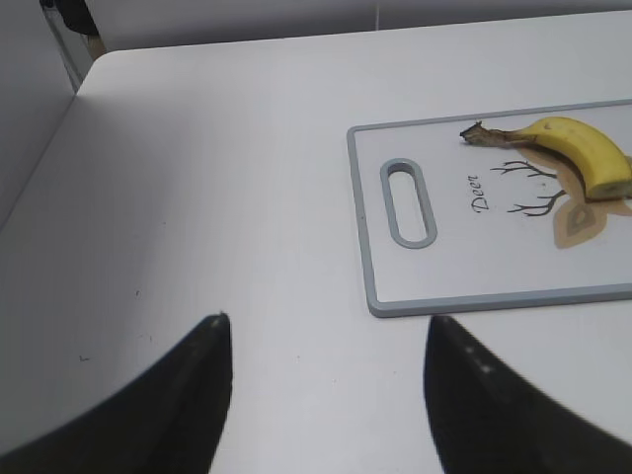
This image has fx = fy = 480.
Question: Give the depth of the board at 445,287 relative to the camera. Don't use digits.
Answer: Three hundred eighty-five millimetres.

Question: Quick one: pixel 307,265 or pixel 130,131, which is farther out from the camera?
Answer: Pixel 130,131.

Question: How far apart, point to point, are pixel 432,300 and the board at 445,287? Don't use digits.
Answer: Seventeen millimetres.

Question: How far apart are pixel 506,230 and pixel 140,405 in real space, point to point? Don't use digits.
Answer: Three hundred eighty-seven millimetres.

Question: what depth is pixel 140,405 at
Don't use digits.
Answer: Seventy-eight millimetres.

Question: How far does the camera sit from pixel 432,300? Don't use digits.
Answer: Three hundred seventy-seven millimetres.

